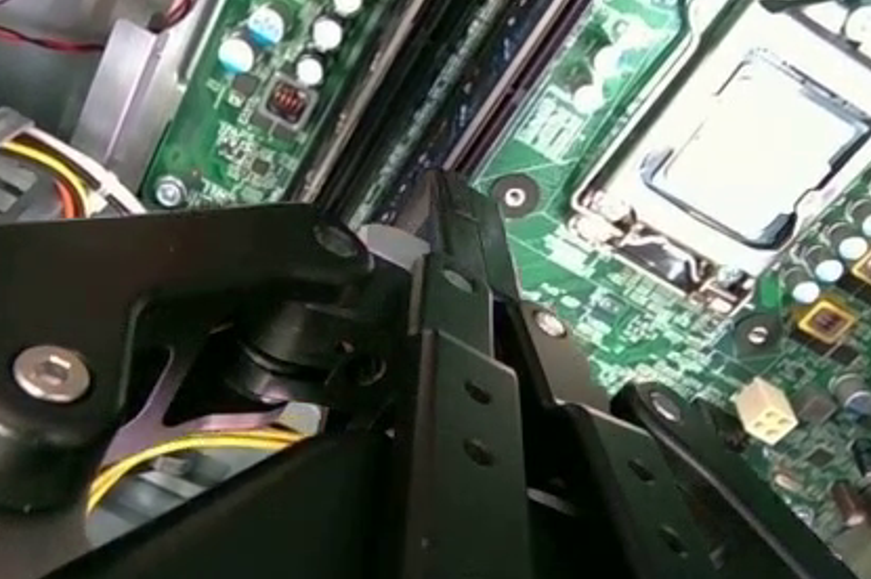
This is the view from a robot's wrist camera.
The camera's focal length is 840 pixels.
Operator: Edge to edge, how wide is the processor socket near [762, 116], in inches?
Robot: Just about 2.8 inches.
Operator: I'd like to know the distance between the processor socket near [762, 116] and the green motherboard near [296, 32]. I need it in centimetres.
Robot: Close to 10.3 centimetres.
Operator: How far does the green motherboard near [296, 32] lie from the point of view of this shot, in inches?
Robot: About 7.2 inches from the camera.
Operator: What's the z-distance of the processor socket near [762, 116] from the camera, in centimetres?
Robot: 18.0 centimetres from the camera.
